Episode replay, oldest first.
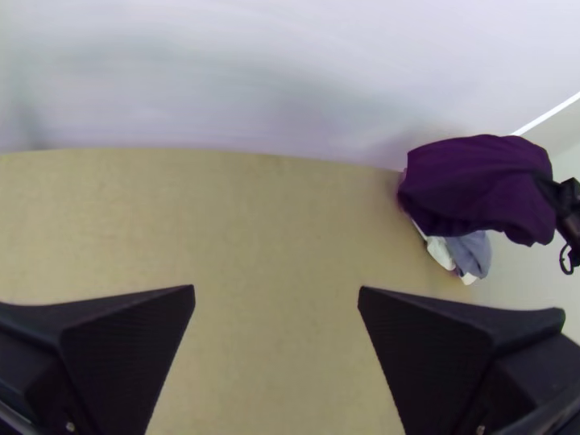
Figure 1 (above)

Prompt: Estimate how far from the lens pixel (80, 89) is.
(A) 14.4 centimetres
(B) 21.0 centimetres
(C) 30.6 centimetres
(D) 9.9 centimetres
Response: (C)

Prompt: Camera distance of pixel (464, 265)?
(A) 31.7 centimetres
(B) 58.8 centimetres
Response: (B)

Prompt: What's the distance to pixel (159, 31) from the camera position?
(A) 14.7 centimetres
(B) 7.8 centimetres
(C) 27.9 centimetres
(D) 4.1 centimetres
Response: (C)

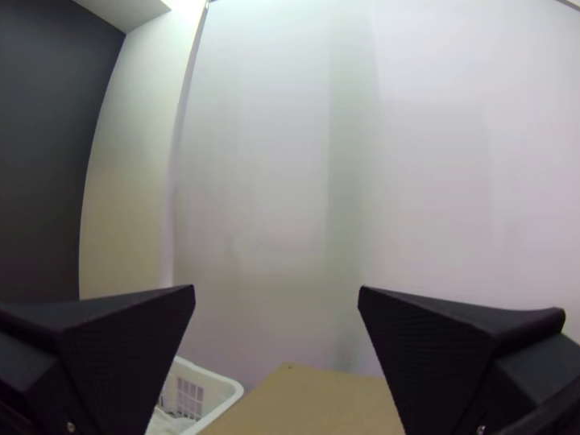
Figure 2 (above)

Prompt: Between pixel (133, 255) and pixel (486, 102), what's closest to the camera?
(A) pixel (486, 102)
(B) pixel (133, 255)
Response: (A)

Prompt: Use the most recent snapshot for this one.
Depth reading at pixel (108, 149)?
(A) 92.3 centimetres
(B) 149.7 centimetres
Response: (A)

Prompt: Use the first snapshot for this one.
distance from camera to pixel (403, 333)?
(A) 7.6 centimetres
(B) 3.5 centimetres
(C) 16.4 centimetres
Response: (A)

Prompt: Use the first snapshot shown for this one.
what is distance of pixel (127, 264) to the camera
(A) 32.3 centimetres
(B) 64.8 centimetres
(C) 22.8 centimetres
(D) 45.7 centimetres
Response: (A)

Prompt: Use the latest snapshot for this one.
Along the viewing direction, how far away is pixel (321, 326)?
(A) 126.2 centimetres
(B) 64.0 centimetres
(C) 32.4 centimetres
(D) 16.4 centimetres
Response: (B)

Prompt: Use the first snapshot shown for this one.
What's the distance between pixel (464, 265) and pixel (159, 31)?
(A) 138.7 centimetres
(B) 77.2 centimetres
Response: (B)

